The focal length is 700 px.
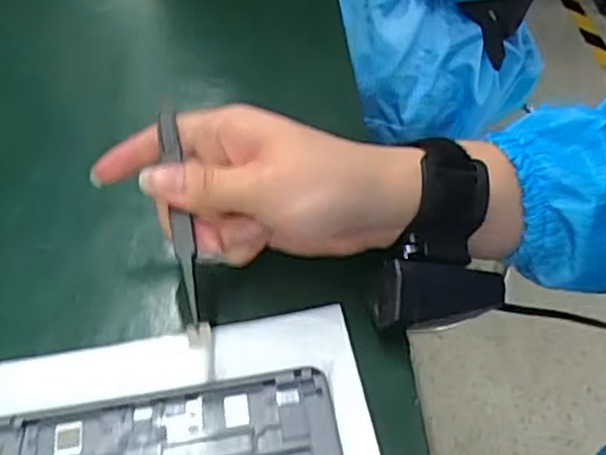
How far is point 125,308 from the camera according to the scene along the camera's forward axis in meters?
0.364

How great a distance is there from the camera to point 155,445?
0.315 metres

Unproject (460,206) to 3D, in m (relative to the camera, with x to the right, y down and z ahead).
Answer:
(0.078, -0.010, 0.344)

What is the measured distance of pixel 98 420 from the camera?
32.3 centimetres

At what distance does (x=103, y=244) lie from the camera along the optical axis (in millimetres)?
387

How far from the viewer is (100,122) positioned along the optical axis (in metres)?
0.463

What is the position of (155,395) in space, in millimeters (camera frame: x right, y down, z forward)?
(-66, 75, 326)

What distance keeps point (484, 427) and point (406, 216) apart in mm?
816

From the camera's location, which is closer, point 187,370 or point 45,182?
point 187,370

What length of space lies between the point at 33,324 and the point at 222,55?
40.6cm

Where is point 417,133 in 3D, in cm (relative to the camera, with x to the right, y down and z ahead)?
(13.1, -10.7, 78.5)

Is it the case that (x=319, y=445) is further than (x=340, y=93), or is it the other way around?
(x=340, y=93)

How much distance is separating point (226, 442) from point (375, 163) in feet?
0.480

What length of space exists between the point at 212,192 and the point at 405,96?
48.3 cm

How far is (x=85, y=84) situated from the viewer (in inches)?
19.37

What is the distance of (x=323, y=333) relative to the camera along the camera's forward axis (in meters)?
0.348

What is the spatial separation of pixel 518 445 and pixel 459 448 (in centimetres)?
8.5

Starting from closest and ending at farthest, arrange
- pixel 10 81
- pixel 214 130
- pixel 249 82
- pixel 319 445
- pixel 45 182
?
pixel 319 445, pixel 214 130, pixel 45 182, pixel 10 81, pixel 249 82

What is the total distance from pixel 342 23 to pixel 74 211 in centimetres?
43.4

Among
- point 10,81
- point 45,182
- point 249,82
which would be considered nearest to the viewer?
point 45,182

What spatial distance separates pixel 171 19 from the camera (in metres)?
0.655

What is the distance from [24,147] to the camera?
17.75 inches
